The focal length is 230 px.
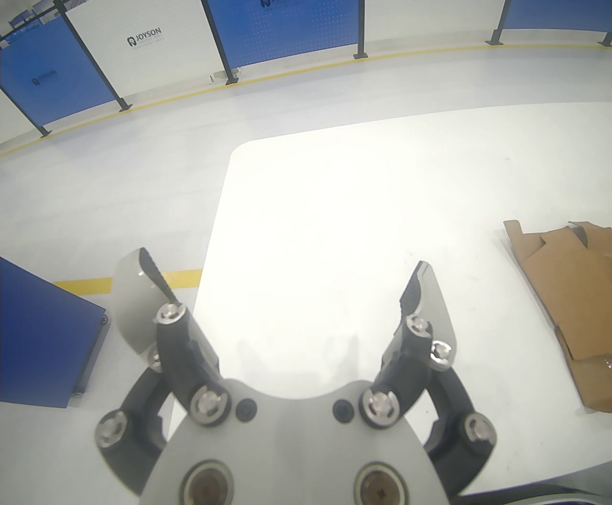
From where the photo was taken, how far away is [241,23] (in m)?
2.17

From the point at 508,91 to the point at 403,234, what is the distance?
237.4 centimetres

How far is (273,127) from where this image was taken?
1876 millimetres

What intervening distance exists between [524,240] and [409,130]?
310mm

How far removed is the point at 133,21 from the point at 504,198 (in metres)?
3.46

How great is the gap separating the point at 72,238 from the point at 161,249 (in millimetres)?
851

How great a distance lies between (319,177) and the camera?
0.42 metres

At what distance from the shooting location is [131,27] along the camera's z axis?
210.7cm

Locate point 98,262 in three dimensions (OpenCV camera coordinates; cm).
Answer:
(-125.5, 6.2, 139.2)

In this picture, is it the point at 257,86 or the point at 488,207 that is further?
the point at 257,86

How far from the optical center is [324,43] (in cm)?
233.7

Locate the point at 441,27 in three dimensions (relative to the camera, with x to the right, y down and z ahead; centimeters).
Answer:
(147.8, -230.0, 212.9)

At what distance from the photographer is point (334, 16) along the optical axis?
6.922ft

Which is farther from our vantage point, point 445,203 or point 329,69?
point 329,69

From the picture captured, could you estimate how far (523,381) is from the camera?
8.19 inches

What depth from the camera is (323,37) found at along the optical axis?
2282 mm

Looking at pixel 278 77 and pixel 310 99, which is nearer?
pixel 310 99
